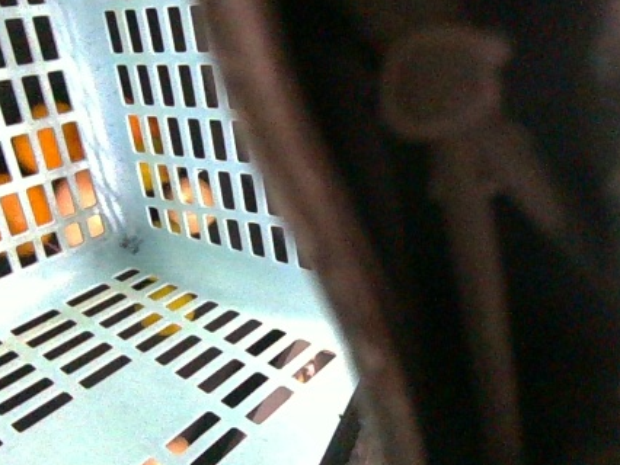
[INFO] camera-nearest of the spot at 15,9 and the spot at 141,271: the spot at 15,9
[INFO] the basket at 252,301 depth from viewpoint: 30 centimeters
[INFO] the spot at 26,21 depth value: 28 centimeters
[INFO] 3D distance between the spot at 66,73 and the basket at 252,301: 15 centimeters
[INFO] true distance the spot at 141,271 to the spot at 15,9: 14 centimeters
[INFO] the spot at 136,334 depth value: 29 centimeters
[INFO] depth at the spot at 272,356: 27 centimeters
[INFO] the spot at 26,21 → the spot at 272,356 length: 20 centimeters
